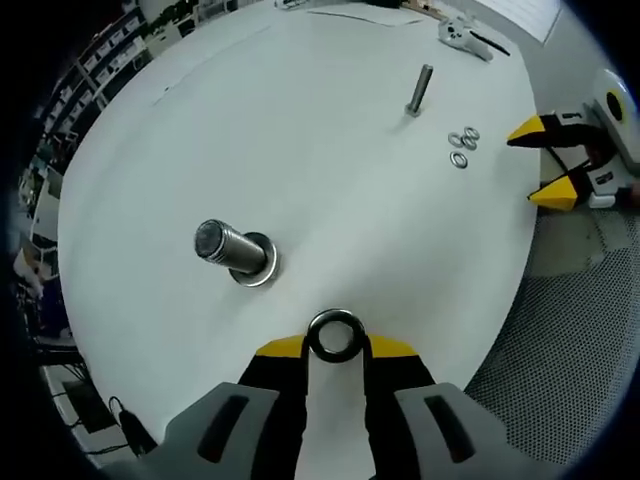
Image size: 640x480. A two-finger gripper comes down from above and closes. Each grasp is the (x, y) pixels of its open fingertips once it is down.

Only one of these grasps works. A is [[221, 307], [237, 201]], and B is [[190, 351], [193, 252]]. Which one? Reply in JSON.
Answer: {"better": "A", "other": "misses"}

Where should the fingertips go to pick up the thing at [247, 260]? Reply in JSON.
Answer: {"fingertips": [[226, 288], [254, 219]]}

